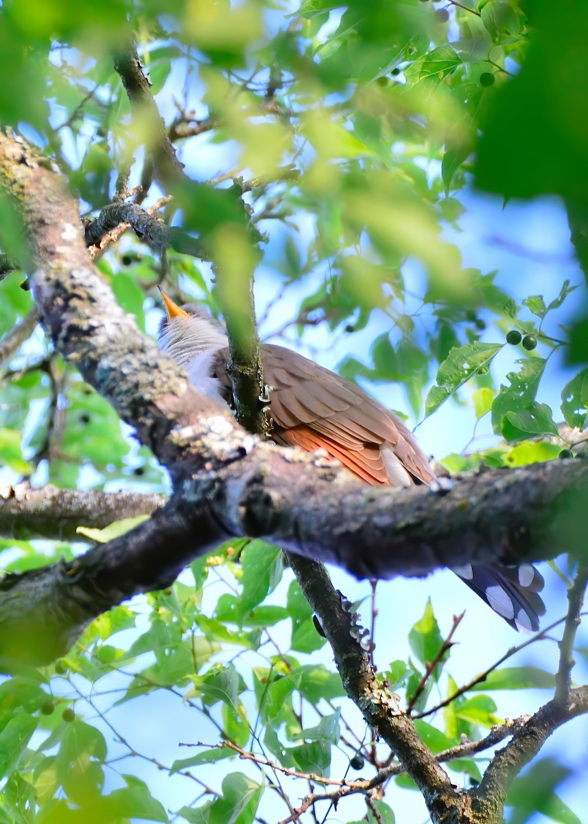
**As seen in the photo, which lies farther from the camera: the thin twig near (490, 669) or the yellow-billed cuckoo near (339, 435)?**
The yellow-billed cuckoo

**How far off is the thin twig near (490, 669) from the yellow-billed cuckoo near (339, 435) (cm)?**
18.2cm

